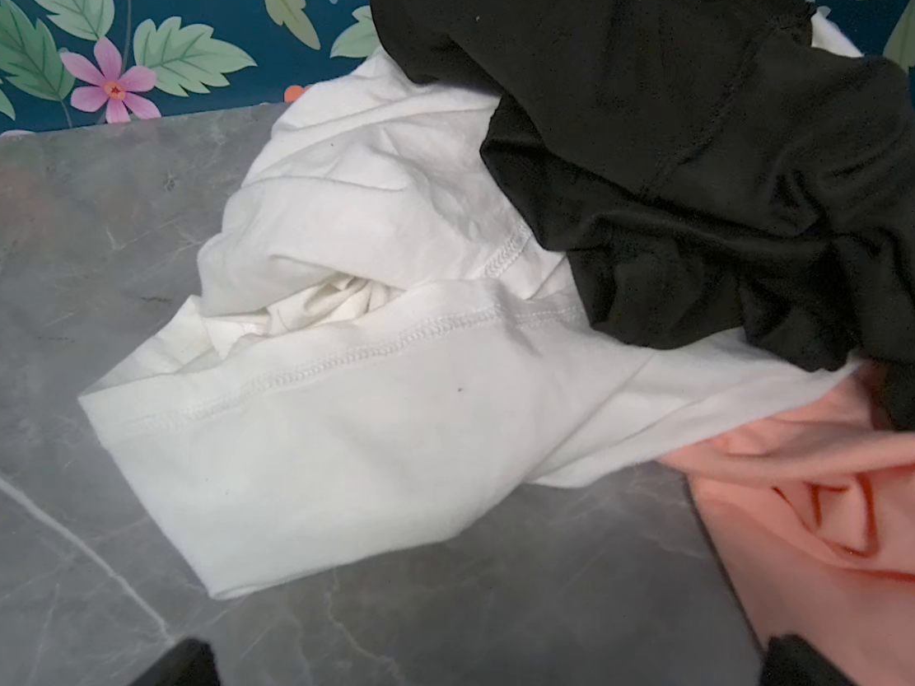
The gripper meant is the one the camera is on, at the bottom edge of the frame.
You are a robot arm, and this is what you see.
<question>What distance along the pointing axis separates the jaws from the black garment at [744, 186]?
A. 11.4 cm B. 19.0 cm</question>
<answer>A. 11.4 cm</answer>
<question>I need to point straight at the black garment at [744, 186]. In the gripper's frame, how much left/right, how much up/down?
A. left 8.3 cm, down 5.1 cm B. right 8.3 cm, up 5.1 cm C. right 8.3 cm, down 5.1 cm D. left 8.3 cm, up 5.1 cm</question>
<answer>B. right 8.3 cm, up 5.1 cm</answer>
